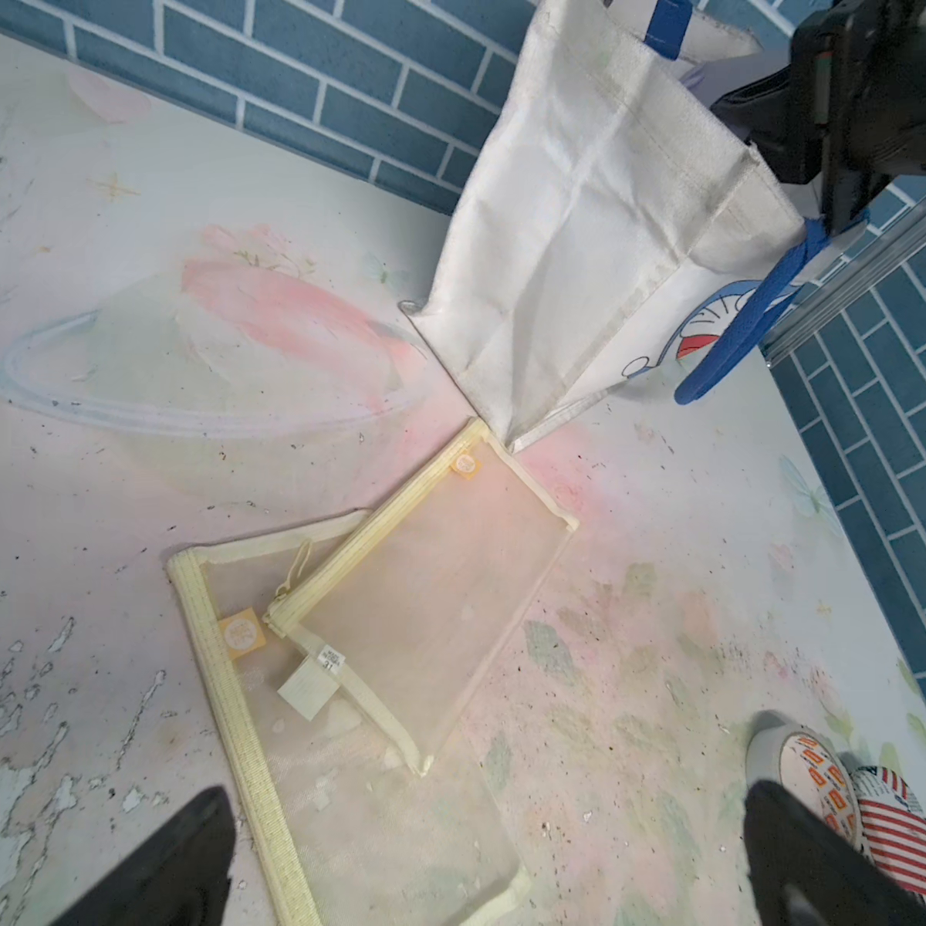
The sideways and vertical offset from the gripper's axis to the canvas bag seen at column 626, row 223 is 0.083m right and 0.084m up.
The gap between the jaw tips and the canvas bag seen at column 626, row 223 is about 0.313m.
